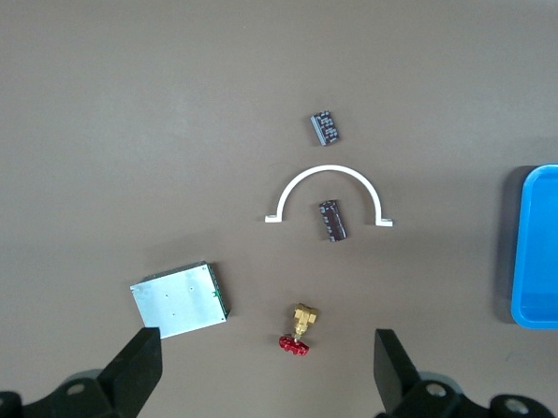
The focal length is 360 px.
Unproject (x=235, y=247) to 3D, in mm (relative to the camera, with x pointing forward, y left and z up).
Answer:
(599, 71, -63)

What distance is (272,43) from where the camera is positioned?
54.9 centimetres

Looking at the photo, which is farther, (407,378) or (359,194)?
(359,194)

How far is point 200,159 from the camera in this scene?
58.0cm

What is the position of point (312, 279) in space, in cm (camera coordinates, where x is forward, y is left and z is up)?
(60.1, -5.6, -11.7)

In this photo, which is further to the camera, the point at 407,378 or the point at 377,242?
the point at 377,242

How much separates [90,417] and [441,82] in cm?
59.7

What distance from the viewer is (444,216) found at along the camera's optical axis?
57.6 centimetres

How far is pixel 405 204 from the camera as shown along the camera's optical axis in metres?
0.58

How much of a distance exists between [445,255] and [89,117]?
2.010 ft

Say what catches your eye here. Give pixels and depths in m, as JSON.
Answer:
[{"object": "blue tray", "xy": [528, 254], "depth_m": 0.578}, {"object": "white arc bracket", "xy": [330, 168], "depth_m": 0.551}, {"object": "red handle", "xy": [294, 346], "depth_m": 0.586}, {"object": "silver box", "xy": [180, 300], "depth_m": 0.578}]

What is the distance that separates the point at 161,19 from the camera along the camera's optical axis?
1.809ft

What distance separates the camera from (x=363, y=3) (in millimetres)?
535

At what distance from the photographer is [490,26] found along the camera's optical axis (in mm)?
531

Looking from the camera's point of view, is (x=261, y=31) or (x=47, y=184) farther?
(x=47, y=184)

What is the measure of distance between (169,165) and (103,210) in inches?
5.31

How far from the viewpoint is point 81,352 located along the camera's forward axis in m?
0.64

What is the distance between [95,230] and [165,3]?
37.3cm
